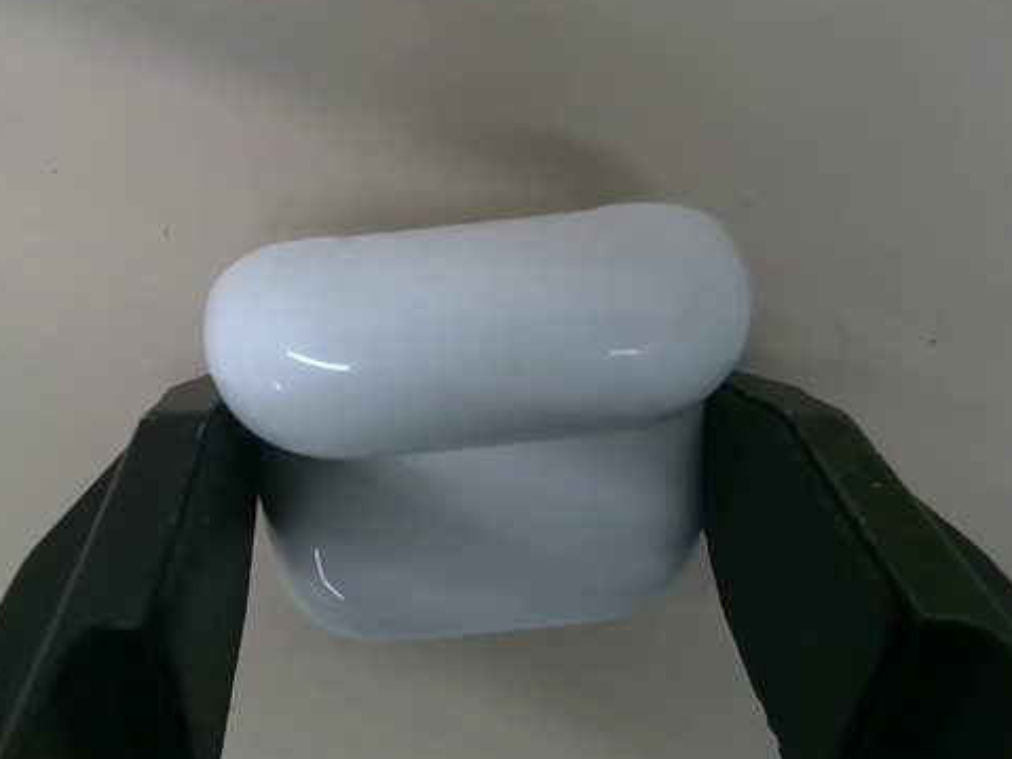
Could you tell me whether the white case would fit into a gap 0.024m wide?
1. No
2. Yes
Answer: 1
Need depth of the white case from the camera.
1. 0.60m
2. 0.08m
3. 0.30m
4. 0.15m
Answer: 2
